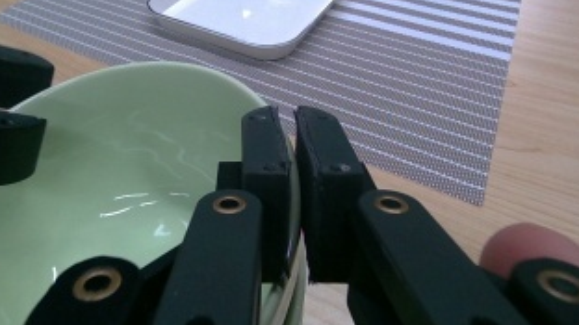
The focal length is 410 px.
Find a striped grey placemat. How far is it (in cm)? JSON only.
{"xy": [398, 65], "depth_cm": 31.7}
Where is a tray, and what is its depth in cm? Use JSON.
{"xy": [249, 0], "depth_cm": 39.3}
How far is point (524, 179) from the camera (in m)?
0.238
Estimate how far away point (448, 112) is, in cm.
27.9
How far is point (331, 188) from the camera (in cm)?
7.3
